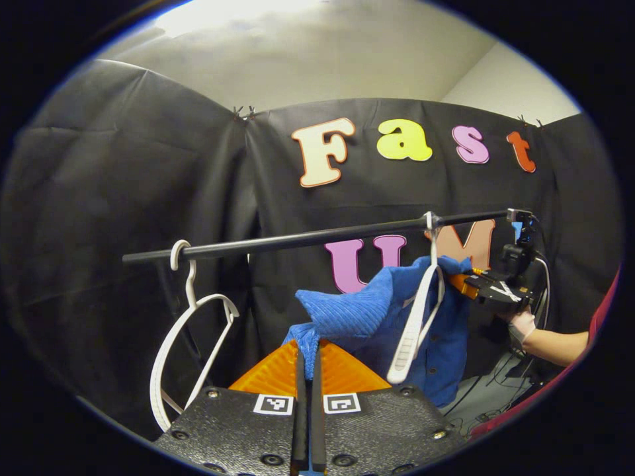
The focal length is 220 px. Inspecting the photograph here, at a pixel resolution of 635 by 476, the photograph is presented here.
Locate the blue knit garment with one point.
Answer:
[357, 307]

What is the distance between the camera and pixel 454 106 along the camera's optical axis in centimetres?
68.6

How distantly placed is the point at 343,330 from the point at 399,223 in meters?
0.199

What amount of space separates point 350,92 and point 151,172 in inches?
40.97

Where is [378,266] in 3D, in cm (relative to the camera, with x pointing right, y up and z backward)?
(24.5, -12.8, -82.2)

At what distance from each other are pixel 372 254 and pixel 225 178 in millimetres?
668

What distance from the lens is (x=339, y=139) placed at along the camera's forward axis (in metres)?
0.780

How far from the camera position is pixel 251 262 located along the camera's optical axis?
2.912ft

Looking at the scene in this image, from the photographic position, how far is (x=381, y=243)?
79.6 cm

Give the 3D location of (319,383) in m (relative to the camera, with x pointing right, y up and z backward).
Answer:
(0.002, -0.078, -0.077)

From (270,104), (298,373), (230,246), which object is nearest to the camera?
(298,373)

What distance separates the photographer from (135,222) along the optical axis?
13.97 inches

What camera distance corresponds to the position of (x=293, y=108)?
2.745 feet

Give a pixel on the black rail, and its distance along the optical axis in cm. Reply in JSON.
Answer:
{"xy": [308, 239], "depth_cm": 24.0}

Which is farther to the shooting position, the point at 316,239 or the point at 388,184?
the point at 388,184

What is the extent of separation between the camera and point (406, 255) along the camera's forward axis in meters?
0.775

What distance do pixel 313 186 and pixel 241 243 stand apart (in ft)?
2.145

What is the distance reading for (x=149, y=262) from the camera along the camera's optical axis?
7.32 inches

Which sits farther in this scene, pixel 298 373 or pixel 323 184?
pixel 323 184
